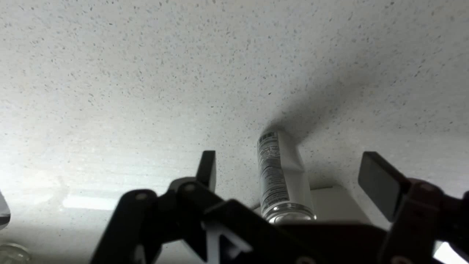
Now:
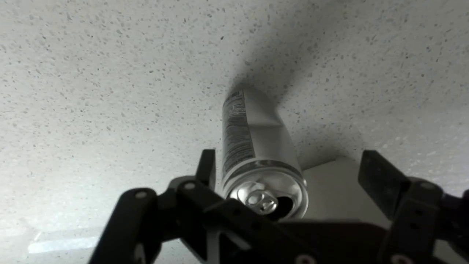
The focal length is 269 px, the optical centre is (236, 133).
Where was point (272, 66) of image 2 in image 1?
[301, 118]
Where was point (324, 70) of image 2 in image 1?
[338, 126]
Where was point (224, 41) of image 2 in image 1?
[271, 96]
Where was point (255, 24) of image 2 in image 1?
[296, 89]
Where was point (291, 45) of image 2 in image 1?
[318, 106]
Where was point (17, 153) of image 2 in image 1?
[96, 144]
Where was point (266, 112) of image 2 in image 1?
[294, 158]
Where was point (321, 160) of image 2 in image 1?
[321, 185]
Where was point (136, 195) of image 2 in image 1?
on the gripper
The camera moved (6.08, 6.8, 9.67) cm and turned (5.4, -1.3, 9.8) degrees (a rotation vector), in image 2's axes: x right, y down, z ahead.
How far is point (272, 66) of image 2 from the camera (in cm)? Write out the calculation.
In image 1: (301, 118)
Lens distortion: small
Corrected for the turn = (301, 118) rotated by (-5.4, 1.3, -9.8) degrees = (306, 132)
Shift in y = 132 - 66 = 66 px
Pixels from centre = 132 - 133 = -1 px
Depth = (focal length * move down - pixels from centre * move ahead) / shift = (269 * 6.8 - (-1) * 9.67) / 66 = (1829.2 - (-9.67)) / 66 = 1838.87 / 66 = 27.9 cm
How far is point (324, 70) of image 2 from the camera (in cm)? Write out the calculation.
In image 1: (338, 126)
Lens distortion: small
Corrected for the turn = (338, 126) rotated by (-5.4, 1.3, -9.8) degrees = (344, 133)
Shift in y = 133 - 70 = 63 px
Pixels from centre = 133 - 133 = 0 px
Depth = (focal length * move down - pixels from centre * move ahead) / shift = (269 * 6.8 - 0 * 9.67) / 63 = (1829.2 - 0) / 63 = 1829.2 / 63 = 29.0 cm
